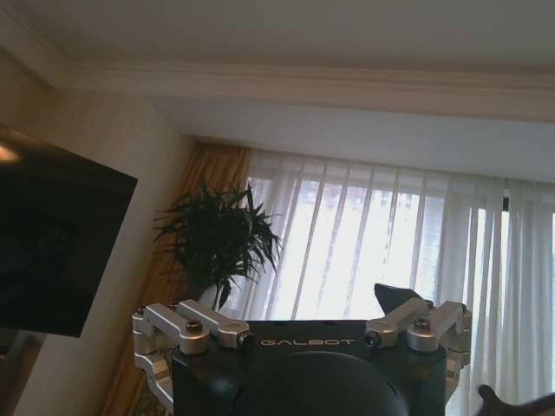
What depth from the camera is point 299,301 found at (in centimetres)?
249.1

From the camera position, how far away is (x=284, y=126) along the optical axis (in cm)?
231.9

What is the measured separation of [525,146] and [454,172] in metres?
0.53

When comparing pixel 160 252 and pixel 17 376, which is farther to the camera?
pixel 160 252

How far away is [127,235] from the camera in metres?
2.38

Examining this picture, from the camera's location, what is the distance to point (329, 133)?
2.27 metres

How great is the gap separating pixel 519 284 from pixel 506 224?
1.392 ft

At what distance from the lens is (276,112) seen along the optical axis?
84.50 inches

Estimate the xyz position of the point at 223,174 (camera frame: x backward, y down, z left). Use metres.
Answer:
(-2.813, -0.307, 0.451)

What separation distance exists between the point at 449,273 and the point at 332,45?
5.505ft

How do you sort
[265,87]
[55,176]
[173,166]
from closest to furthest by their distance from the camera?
[55,176] → [265,87] → [173,166]

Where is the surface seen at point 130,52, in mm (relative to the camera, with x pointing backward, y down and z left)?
(-2246, -1056, 976)

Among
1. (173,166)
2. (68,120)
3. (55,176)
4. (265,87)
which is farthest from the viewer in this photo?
(173,166)

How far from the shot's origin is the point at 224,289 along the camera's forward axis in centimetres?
198.5

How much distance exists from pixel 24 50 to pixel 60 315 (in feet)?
5.66

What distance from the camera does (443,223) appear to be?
2467mm

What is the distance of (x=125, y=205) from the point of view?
200.0cm

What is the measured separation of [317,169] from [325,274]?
0.86 m

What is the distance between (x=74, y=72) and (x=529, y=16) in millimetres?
2756

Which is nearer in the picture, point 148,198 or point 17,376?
point 17,376

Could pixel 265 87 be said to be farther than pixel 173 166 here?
No

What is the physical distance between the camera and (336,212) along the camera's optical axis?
2.66 metres

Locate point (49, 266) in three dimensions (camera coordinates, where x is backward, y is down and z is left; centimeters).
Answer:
(-176.0, 28.3, 118.4)
